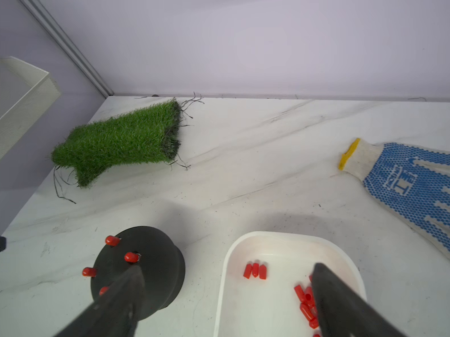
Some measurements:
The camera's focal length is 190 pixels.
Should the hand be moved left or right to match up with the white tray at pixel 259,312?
right
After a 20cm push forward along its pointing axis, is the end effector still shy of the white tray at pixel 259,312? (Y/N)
N
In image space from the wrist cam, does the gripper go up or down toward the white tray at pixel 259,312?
down
